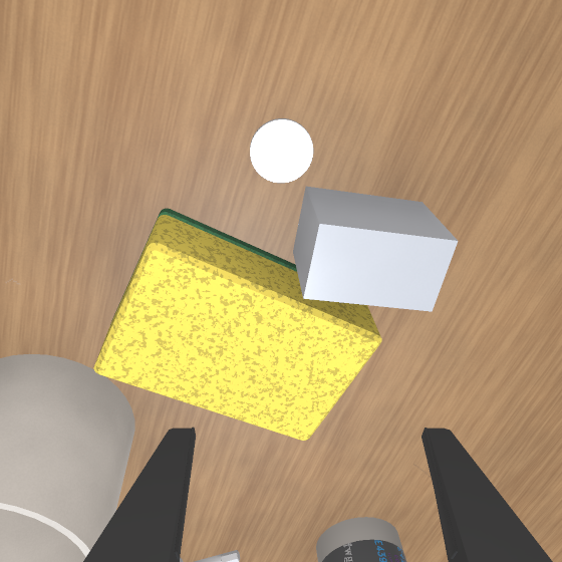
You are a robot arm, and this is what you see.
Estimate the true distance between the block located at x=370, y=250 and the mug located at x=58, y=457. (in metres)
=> 0.143 metres
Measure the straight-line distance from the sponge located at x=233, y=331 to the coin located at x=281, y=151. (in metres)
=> 0.072 metres
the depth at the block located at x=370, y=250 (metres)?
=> 0.174 metres
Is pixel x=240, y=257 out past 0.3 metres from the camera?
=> nope
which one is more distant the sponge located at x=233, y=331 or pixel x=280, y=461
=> pixel x=280, y=461
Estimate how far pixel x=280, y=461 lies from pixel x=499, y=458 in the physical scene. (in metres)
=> 0.130 metres
